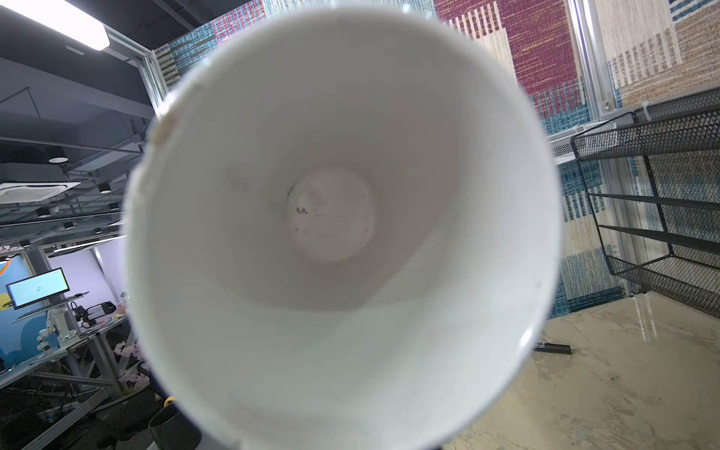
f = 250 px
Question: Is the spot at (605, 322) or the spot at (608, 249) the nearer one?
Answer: The spot at (605, 322).

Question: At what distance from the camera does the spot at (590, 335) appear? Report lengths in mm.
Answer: 530 millimetres.

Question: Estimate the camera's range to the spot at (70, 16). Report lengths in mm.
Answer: 473 millimetres.

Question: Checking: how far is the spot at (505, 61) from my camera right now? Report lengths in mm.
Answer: 608 millimetres.

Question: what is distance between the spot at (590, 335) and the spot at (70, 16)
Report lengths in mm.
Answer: 1180 millimetres.

